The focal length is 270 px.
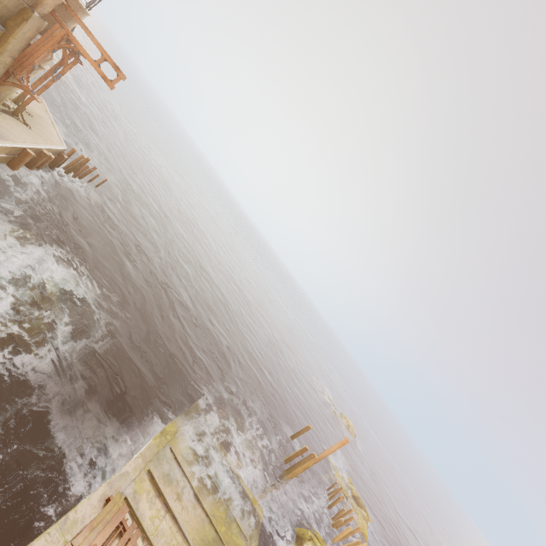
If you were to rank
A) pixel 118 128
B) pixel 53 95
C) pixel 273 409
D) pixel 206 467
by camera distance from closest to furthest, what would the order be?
pixel 206 467 < pixel 273 409 < pixel 53 95 < pixel 118 128

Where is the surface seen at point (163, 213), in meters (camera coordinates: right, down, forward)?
(-15.81, -8.55, 39.38)

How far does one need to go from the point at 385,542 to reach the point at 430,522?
6175 cm

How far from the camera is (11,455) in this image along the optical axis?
7.96m

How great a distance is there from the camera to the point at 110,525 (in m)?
7.93

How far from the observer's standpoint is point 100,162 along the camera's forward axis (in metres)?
30.4

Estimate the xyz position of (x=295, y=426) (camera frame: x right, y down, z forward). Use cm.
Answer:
(255, 1734, 3075)

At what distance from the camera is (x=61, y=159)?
1880 cm

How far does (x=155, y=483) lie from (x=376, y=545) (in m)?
32.2

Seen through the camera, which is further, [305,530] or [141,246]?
[141,246]

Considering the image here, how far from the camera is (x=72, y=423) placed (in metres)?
10.1

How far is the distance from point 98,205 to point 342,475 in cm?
3765

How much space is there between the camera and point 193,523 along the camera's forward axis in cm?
1086

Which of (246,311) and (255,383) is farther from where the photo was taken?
(246,311)

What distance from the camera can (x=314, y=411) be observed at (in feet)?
138

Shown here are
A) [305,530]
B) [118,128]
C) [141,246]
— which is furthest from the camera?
[118,128]

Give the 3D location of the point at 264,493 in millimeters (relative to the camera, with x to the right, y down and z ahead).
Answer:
(-532, 14465, 17906)

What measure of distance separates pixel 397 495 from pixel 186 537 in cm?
6777

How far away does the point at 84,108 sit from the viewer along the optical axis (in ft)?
126

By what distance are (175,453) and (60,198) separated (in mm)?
18303

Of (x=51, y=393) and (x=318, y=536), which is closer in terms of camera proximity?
(x=51, y=393)

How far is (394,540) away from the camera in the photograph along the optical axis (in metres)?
35.8

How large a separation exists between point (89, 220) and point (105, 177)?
1118 centimetres
